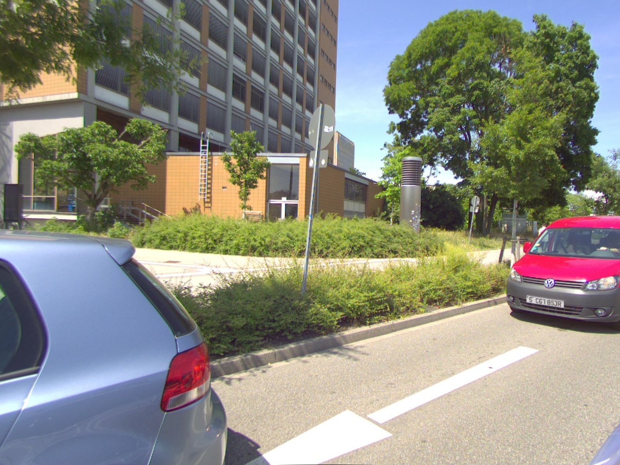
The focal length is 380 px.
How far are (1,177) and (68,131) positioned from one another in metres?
8.89

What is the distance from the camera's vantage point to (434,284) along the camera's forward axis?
6.89 meters

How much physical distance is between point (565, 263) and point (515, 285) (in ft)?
2.73

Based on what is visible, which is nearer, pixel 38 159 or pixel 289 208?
pixel 38 159

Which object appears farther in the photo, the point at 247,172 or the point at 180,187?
the point at 180,187

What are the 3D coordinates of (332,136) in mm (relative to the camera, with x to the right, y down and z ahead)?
(307, -1235, 5148)

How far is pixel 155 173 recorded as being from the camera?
25.2m

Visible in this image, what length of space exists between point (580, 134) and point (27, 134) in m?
34.4

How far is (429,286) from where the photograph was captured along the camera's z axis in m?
6.88

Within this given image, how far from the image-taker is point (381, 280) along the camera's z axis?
6.14 meters

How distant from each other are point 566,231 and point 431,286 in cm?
393

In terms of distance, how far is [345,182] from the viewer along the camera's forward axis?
1125 inches

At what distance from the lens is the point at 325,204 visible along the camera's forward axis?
25.0 m

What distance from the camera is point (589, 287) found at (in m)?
5.53

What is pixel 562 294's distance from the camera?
5694 millimetres

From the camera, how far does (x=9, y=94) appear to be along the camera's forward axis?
4.21m

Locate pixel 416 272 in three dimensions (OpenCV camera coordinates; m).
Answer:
(2.15, 0.77, 7.64)

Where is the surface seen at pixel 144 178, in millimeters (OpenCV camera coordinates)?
(-8738, -2762, 20763)

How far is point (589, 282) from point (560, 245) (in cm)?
307

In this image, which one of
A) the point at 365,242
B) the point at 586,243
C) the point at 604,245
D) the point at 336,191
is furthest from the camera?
the point at 336,191

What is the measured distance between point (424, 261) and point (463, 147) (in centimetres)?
2675

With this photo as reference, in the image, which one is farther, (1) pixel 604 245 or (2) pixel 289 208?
(2) pixel 289 208

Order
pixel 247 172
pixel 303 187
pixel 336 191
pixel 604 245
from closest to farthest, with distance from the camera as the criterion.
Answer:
pixel 604 245, pixel 247 172, pixel 303 187, pixel 336 191
